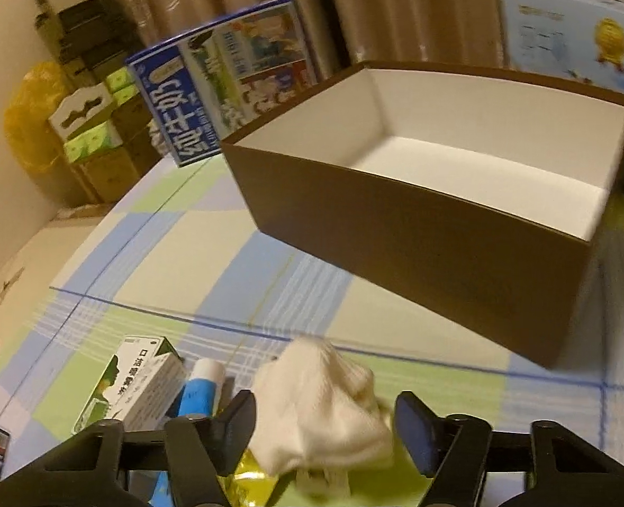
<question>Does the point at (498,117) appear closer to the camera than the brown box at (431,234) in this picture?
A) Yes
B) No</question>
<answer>B) No</answer>
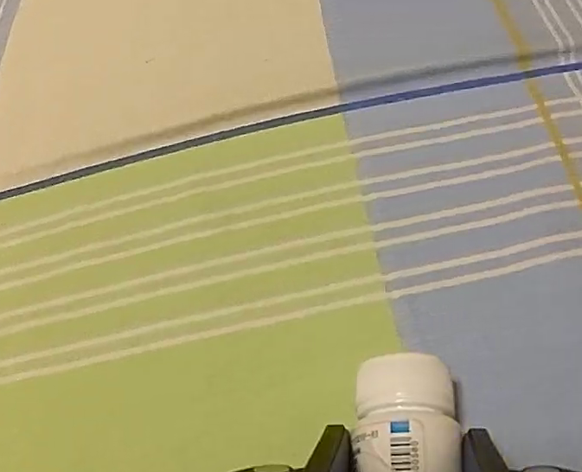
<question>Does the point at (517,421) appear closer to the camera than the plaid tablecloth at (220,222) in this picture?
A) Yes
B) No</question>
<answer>A) Yes</answer>
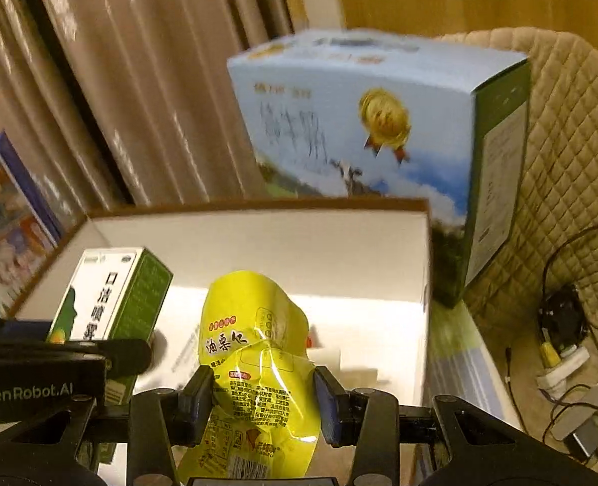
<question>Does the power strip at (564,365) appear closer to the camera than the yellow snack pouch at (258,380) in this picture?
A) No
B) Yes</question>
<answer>A) No</answer>
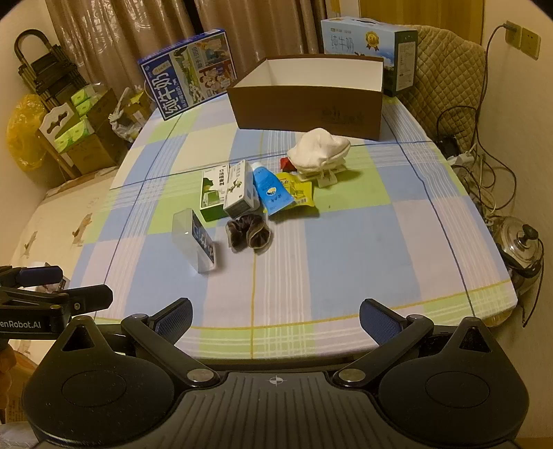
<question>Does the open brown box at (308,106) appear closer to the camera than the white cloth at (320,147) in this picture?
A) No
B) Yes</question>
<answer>A) No</answer>
